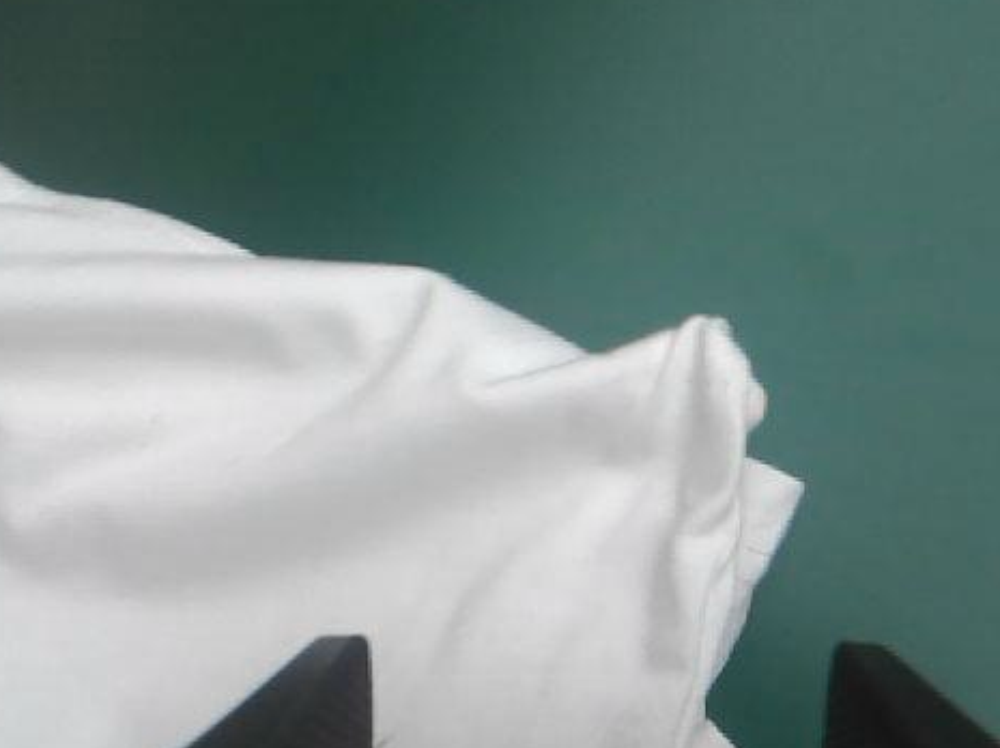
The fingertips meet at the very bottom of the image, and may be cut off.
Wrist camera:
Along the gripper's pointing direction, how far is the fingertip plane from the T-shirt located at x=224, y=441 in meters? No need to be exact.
0.10 metres
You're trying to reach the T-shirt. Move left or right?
left
